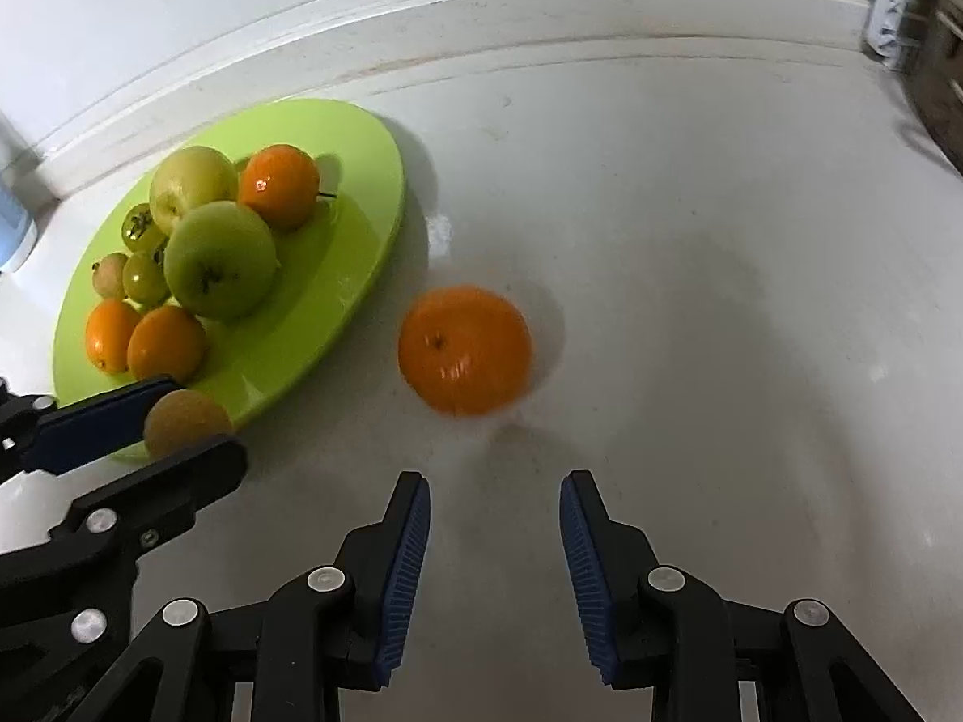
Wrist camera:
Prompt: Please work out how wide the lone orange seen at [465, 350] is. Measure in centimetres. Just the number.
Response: 4.2

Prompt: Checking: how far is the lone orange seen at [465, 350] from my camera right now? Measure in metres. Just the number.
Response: 0.144

